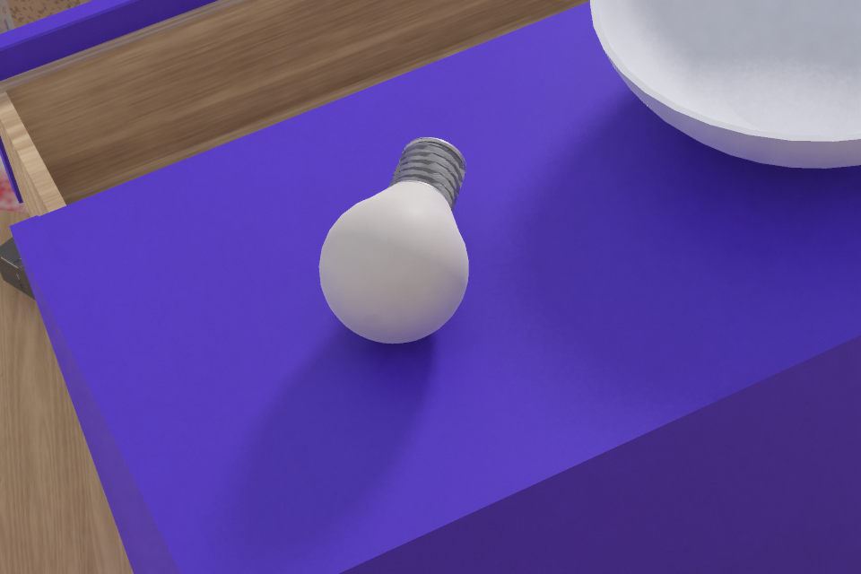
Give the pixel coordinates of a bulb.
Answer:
(401,250)

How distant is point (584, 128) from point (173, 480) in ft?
0.742

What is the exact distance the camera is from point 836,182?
73.4cm

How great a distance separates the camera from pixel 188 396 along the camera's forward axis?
69.1 centimetres

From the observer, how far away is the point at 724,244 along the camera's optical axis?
71.7 centimetres

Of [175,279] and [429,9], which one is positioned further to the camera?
[429,9]

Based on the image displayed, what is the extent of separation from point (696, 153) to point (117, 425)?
0.817 feet

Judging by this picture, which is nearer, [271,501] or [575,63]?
[271,501]

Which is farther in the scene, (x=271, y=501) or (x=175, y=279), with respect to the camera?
(x=175, y=279)

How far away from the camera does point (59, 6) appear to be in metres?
1.186

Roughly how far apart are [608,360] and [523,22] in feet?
1.127

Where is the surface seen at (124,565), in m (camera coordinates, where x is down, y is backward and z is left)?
(0.153, -1.052, 0.168)

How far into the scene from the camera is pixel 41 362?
116.5 centimetres

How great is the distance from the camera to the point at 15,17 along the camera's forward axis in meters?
1.218

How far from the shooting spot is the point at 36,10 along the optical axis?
1.201 meters

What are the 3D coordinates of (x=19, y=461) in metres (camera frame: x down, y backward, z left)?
(0.101, -1.112, 0.238)

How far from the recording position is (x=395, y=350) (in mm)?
697

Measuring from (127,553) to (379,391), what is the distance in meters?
0.272
